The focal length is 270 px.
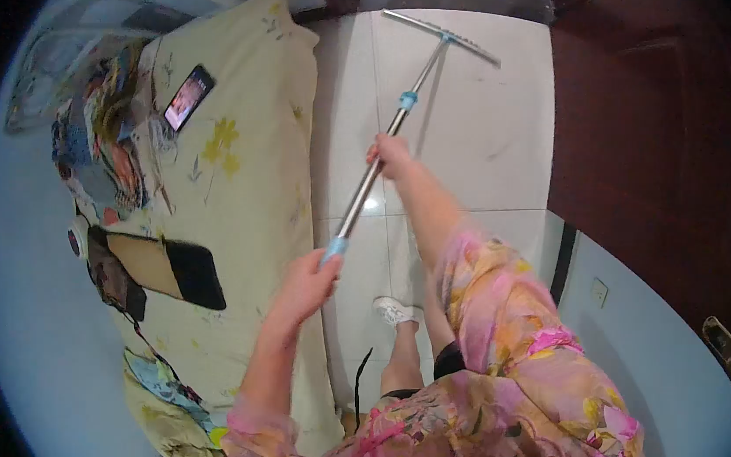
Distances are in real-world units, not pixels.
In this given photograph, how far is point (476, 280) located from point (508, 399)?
0.381ft

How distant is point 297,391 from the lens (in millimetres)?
812

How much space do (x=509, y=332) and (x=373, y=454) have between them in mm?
165

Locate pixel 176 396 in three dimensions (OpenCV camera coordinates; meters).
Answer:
(-0.972, 0.820, 0.890)

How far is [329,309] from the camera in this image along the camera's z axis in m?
1.201

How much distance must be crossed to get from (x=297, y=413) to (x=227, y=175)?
2.813ft

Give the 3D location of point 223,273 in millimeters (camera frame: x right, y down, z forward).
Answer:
(-373, 114, 626)

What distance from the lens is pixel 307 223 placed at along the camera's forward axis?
80.8 cm

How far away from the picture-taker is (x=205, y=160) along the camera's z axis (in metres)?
0.516

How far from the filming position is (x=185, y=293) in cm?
68.7

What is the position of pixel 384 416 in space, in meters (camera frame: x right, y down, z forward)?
(0.016, 0.193, 0.226)

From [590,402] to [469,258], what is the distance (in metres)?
0.174

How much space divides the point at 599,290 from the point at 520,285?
0.860 metres

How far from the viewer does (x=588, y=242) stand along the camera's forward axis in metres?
0.769

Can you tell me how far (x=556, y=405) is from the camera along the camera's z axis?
0.294 ft

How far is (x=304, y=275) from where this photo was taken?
307 mm

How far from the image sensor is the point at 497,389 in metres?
0.134
